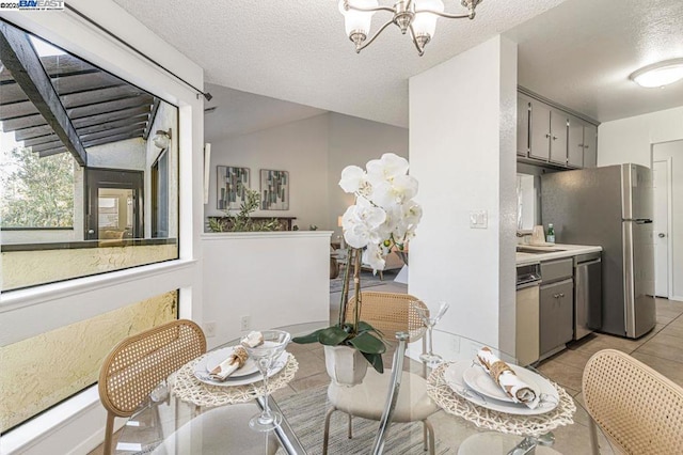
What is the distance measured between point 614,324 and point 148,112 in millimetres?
4341

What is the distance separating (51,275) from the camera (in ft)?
4.91

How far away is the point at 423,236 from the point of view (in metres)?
2.42

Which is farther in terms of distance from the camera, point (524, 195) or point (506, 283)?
point (524, 195)

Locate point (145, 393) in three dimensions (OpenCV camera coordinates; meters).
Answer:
(-0.68, 0.58, 1.10)

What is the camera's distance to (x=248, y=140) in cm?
739

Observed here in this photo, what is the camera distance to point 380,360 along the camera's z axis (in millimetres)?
855

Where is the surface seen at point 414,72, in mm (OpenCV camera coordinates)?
(563, -1195, 2428)

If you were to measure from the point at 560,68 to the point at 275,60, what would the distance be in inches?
85.3

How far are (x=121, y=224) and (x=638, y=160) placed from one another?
5060mm

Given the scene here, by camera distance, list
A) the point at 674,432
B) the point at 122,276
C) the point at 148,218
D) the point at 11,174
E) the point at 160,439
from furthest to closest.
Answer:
1. the point at 148,218
2. the point at 122,276
3. the point at 11,174
4. the point at 160,439
5. the point at 674,432

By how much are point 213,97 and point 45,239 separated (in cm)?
353

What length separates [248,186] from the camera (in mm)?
7312

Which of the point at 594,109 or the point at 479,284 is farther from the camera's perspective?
the point at 594,109

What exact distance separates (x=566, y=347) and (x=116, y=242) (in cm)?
355

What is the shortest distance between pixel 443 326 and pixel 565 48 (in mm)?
2076

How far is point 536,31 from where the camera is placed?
1931 mm

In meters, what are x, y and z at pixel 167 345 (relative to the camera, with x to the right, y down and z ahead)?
(-0.67, 0.45, 1.21)

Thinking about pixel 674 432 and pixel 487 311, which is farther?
pixel 487 311

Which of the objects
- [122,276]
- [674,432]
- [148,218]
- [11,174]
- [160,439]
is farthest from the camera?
[148,218]

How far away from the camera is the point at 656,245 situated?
426cm

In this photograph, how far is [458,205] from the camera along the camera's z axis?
85.4 inches

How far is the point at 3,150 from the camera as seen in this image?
1.34 meters
